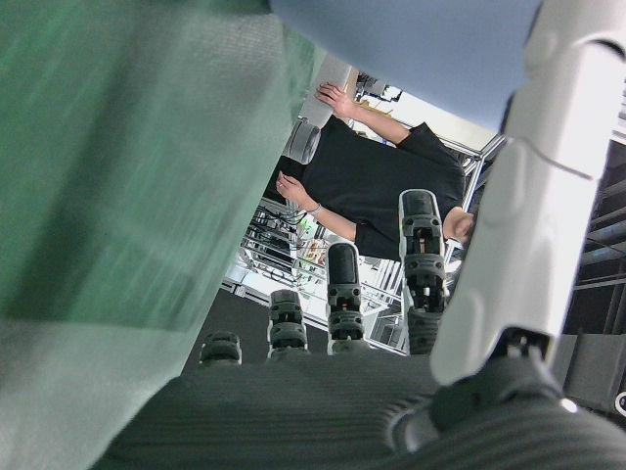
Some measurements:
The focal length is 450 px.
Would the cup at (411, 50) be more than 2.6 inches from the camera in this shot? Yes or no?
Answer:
yes
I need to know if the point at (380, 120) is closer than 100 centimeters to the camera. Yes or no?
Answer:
no
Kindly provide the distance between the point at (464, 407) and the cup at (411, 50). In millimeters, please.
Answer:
87 millimeters
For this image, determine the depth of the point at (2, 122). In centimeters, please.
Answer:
6.3 centimeters
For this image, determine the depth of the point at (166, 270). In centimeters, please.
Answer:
16.5 centimeters
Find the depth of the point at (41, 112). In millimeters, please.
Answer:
69 millimeters
